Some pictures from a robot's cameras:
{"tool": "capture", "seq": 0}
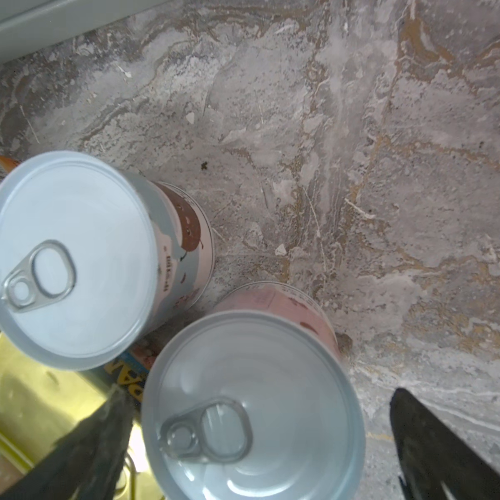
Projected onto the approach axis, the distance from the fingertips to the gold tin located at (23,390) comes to 23 mm.
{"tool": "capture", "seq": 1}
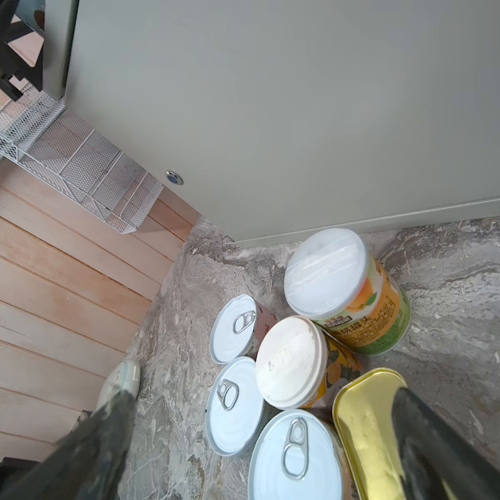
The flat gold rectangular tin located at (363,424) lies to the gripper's right.
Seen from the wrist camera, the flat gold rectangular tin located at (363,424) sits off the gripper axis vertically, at 89 mm down.
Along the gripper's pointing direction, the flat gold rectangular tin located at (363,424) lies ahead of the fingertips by 49 mm.
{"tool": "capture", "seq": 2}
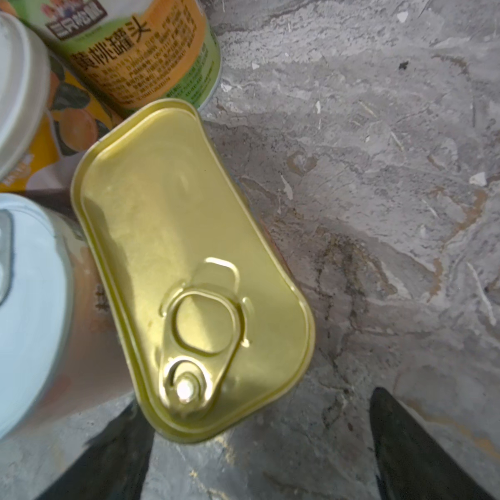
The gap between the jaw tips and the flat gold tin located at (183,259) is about 52 mm.
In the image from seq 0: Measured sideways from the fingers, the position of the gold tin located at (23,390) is 104 mm left.
